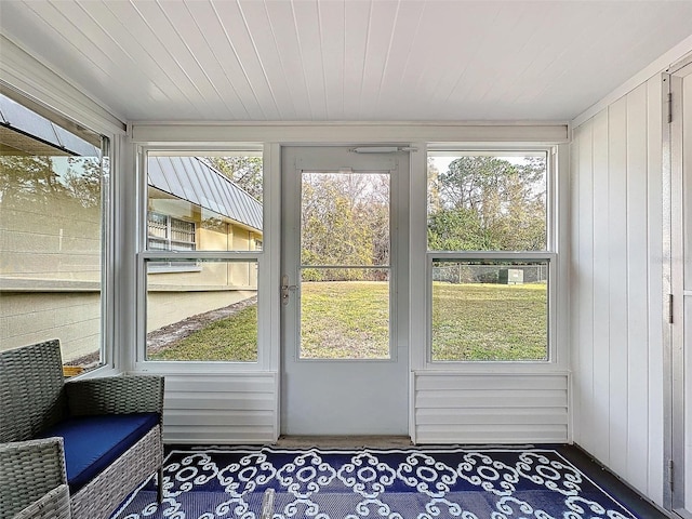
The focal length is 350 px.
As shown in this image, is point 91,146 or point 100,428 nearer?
point 100,428

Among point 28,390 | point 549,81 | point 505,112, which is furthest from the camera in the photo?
point 505,112

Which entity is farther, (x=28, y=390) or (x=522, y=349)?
(x=522, y=349)

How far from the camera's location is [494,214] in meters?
2.62

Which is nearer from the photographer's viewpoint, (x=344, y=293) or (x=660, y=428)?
(x=660, y=428)

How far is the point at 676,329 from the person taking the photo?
172cm

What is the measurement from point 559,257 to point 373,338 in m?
1.49

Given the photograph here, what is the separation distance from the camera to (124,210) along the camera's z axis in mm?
2527

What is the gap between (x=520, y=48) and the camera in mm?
1656

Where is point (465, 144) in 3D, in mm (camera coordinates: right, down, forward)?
(883, -851, 2570)

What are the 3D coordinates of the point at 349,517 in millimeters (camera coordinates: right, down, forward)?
(19, 1312, 1770)

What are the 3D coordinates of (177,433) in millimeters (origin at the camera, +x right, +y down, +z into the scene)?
(-1192, 1230, 2465)

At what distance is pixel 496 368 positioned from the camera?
254 centimetres

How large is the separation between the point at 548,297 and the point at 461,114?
1478mm

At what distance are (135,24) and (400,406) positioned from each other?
2714 millimetres

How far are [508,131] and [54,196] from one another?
294cm

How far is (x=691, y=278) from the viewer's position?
1655 millimetres

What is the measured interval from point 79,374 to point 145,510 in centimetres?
91

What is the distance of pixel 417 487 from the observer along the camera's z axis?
200 cm

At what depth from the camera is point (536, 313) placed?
2.60 meters

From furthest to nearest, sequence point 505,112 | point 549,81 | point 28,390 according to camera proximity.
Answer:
point 505,112
point 549,81
point 28,390

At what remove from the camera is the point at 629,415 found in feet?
6.51

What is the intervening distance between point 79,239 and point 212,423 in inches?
59.1
